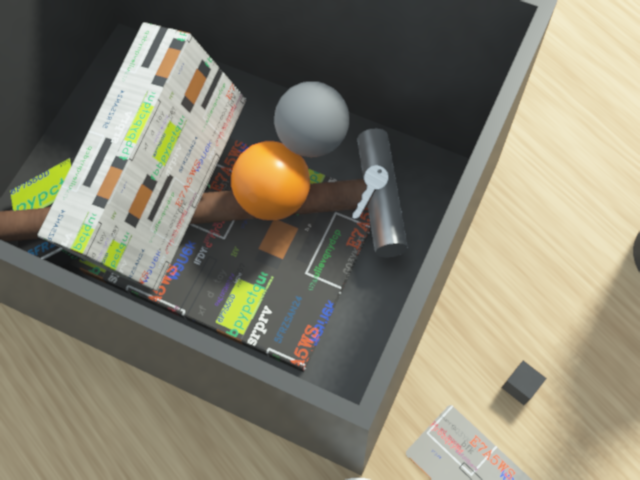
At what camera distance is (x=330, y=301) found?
25.74 inches

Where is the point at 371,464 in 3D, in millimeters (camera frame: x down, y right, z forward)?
(174, 40, 621)

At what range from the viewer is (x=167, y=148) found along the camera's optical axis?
0.569m

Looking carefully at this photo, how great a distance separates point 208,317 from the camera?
652 mm

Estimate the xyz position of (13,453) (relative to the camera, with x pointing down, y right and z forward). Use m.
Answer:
(0.169, -0.242, 0.633)

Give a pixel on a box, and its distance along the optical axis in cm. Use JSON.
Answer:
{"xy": [146, 158], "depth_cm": 55.2}

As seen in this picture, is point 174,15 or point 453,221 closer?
point 453,221

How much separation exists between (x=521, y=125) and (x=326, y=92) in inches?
8.97

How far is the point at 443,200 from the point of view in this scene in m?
0.701

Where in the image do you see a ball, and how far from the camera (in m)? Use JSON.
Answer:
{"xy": [311, 119], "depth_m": 0.581}

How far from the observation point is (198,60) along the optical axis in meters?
0.571

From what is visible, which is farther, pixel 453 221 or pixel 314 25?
pixel 314 25

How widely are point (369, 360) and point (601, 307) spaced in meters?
0.198

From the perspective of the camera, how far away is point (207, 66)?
582 millimetres

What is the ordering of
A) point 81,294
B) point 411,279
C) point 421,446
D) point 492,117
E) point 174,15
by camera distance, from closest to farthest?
point 81,294, point 492,117, point 421,446, point 411,279, point 174,15

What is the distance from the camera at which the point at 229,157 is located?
0.708 metres

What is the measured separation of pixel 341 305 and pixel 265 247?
3.16 inches

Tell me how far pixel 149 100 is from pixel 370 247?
0.236m

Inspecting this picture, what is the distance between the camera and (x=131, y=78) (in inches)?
21.92
